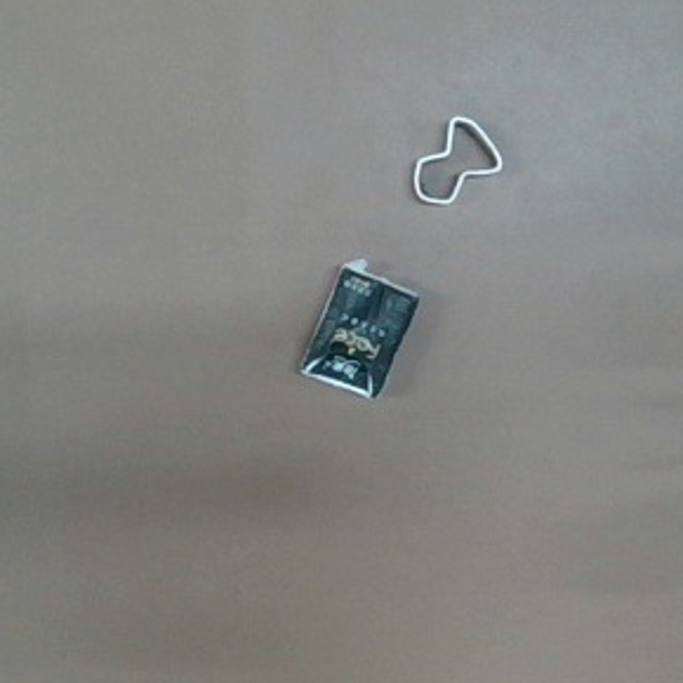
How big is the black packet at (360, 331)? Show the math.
Real size ~ 7.7 cm
Endpoints: (337, 386), (383, 278)
Size in pixels = sqrt((383 - 337)**2 + (386 - 278)**2) = 117 px
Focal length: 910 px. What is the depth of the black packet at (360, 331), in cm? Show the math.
Distance = focal length * real size / size in pixels = 910 * 7.7 / 117 = 59.9 cm
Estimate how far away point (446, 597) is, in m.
0.648
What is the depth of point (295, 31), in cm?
56.8
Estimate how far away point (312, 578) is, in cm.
64.9
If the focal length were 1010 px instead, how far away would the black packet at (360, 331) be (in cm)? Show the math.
Distance = focal length * real size / size in pixels = 1010 * 7.7 / 117 = 66.5 cm
